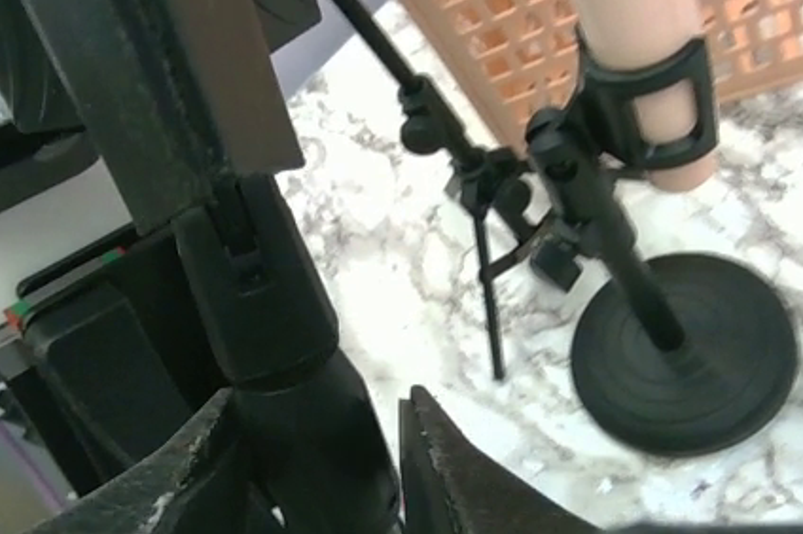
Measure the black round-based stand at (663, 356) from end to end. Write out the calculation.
True size ≈ 10.8 cm
Endpoints: (573, 368), (797, 340)
Size in the image = √((797 − 573)² + (368 − 340)²) = 226 px
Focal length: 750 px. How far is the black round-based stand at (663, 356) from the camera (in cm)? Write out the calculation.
Depth = focal length × true size ÷ size in the image = 750 × 10.8 ÷ 226 = 35.8 cm
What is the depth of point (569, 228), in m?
0.287
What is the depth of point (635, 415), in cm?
37.5
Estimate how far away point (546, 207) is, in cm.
48.5
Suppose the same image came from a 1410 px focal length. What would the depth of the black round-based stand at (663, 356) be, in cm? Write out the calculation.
Depth = focal length × true size ÷ size in the image = 1410 × 10.8 ÷ 226 = 67.4 cm
